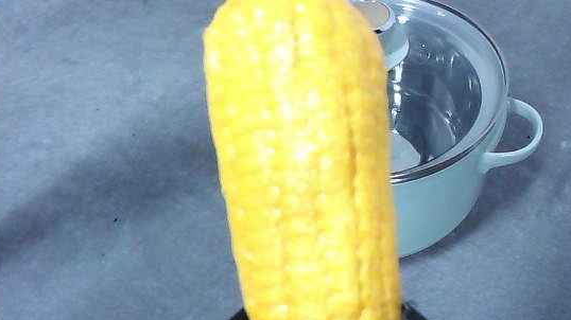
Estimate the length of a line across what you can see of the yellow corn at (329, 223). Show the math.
Real span ≈ 3.6 cm
Opposite edges: (230, 230), (395, 220)
Apparent span = √((395 - 230)² + (230 - 220)²) = 165 px
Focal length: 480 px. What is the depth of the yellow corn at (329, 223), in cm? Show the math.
Distance = focal length · real span / apparent span = 480 · 3.6 / 165 = 10.5 cm
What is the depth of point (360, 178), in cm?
9.9
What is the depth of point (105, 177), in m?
0.529
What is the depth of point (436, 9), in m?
0.433
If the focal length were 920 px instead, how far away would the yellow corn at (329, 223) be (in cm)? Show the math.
Distance = focal length · real span / apparent span = 920 · 3.6 / 165 = 20.1 cm
